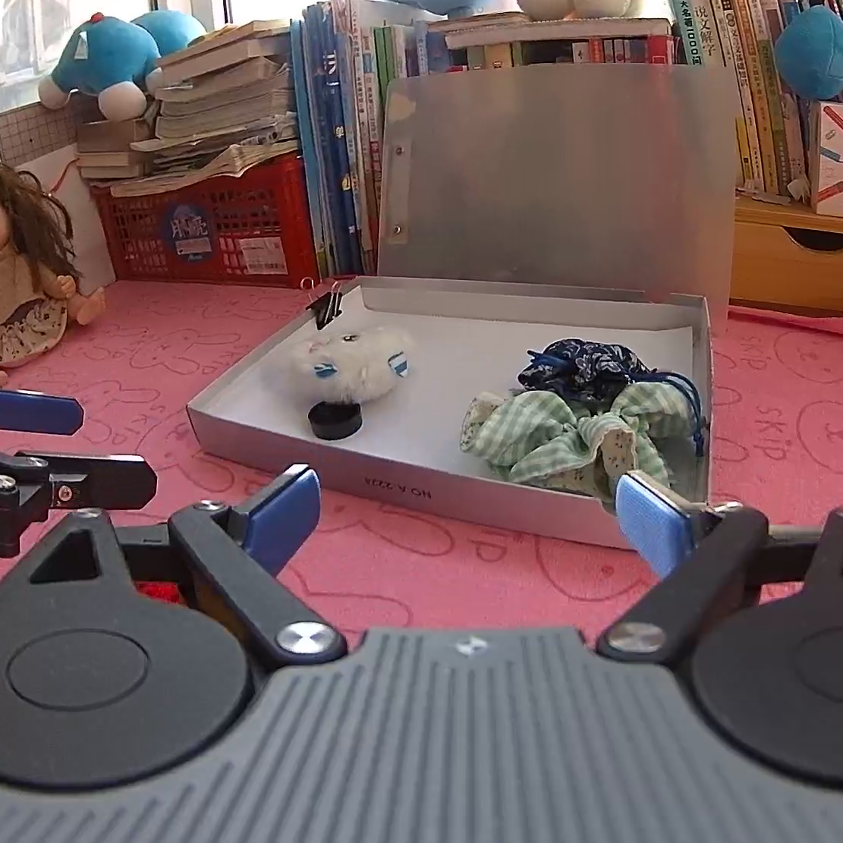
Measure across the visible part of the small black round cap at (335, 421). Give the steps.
Physical span ≈ 3.4 cm
Endpoints: (308, 419), (362, 423)
Apparent span = sqrt((362 - 308)^2 + (423 - 419)^2) = 54 px
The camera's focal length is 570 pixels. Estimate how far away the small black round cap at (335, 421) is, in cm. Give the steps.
Distance = focal length * physical span / apparent span = 570 * 3.4 / 54 = 35.9 cm
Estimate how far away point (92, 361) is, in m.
0.459
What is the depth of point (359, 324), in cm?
46.5
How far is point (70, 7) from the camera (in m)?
0.562
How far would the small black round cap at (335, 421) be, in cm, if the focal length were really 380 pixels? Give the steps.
Distance = focal length * physical span / apparent span = 380 * 3.4 / 54 = 23.9 cm
